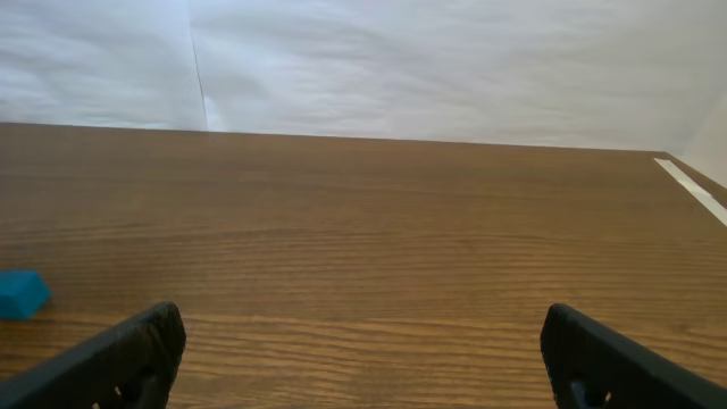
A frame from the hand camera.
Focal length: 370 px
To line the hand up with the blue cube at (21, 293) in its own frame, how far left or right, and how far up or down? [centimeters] left by 26.8, down by 12.1
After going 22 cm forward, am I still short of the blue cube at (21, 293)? No
